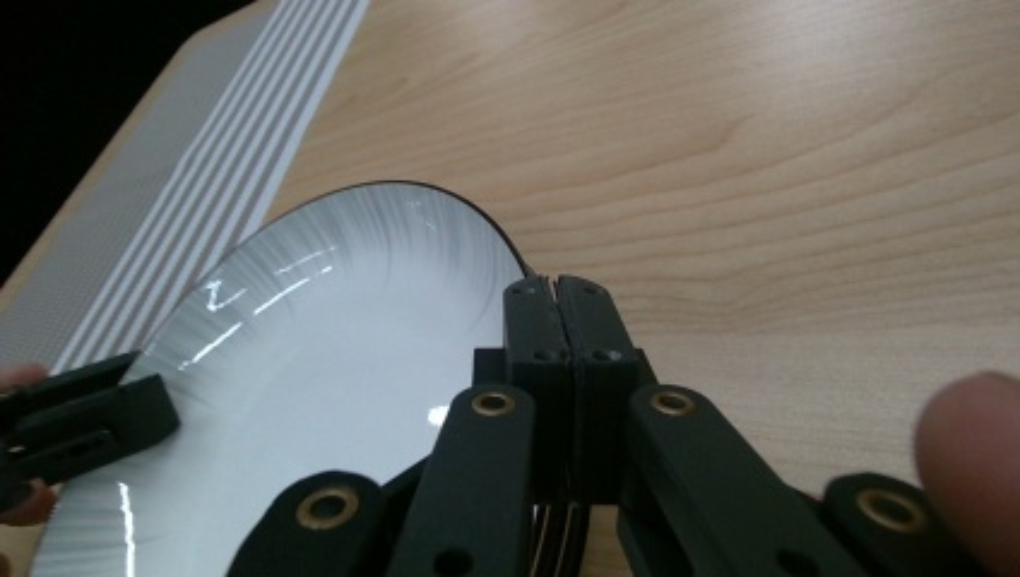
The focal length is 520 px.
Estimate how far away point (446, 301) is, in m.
0.18
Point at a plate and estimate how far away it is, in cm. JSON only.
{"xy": [309, 352], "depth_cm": 20.6}
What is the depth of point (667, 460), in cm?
6.2
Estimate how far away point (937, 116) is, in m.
0.15
